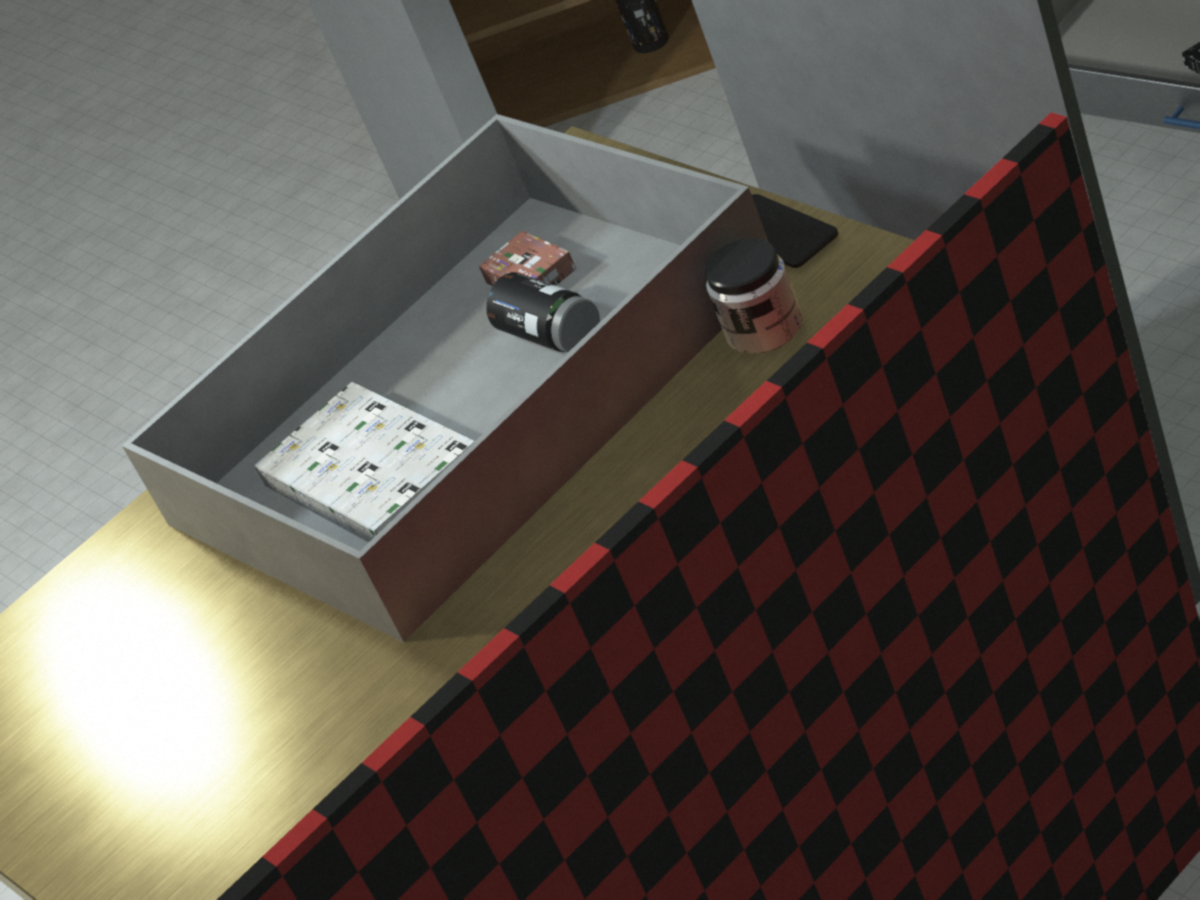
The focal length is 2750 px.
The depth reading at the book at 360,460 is 2.92 metres.
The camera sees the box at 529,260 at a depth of 3.10 metres.
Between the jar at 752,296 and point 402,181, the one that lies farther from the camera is point 402,181.
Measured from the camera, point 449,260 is 3.18 metres away.
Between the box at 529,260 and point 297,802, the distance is 0.76 metres.
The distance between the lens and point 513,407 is 2.76 metres.
